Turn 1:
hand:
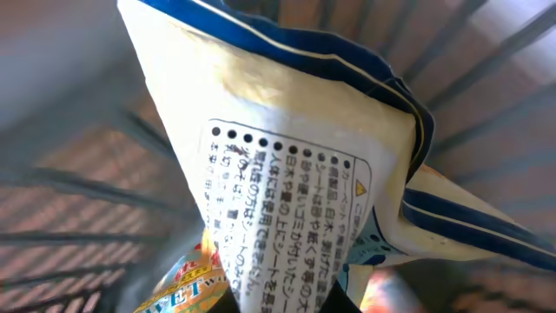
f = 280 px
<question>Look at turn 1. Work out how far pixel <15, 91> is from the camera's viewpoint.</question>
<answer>Somewhere near 7.6 centimetres.</answer>
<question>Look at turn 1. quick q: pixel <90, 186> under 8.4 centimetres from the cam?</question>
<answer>no</answer>
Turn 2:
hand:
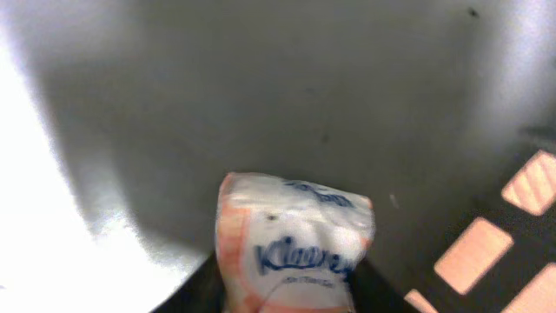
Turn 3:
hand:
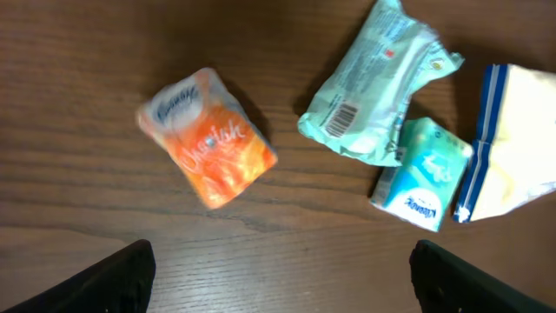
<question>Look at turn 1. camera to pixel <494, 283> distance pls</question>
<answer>Roughly 26.0 centimetres.</answer>
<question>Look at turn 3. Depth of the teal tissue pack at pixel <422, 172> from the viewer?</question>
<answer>The camera is 20.2 centimetres from the teal tissue pack at pixel <422, 172>.</answer>
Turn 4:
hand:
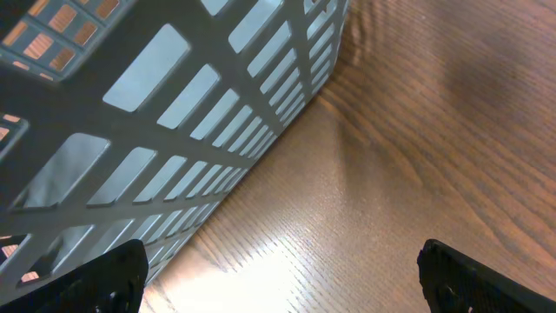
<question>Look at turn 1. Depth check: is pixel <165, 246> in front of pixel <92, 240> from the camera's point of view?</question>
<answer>no</answer>
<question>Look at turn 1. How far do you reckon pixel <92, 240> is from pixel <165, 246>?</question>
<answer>roughly 12.2 centimetres</answer>
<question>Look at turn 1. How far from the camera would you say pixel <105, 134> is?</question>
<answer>11.1 centimetres or so.</answer>
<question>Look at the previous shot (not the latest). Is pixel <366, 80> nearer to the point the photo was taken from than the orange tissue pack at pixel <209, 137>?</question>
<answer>no</answer>
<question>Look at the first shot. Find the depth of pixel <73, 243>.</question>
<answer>Its depth is about 16.3 centimetres.</answer>
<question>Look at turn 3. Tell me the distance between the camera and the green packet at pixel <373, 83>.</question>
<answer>It's roughly 18.3 centimetres from the lens.</answer>
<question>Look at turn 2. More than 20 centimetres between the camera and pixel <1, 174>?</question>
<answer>no</answer>
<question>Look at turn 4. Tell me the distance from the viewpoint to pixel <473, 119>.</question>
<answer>Its depth is about 25.2 centimetres.</answer>
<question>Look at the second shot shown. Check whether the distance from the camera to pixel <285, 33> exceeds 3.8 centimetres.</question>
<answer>yes</answer>
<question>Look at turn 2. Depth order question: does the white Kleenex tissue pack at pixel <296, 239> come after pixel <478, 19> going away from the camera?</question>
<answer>no</answer>
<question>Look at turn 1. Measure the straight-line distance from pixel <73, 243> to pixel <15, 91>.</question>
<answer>Approximately 12.1 centimetres.</answer>
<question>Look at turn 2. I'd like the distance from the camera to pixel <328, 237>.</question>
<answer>Looks like 7.0 centimetres.</answer>
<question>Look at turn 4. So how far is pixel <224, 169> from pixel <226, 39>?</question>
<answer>Roughly 10.3 centimetres.</answer>
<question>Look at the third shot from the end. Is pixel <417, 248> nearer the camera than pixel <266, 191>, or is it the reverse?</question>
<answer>Pretty sure it's pixel <266, 191>.</answer>
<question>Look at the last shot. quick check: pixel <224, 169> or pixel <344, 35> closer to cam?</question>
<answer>Closer: pixel <224, 169></answer>
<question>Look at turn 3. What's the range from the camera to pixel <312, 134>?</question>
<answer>It's roughly 18.9 centimetres from the lens.</answer>
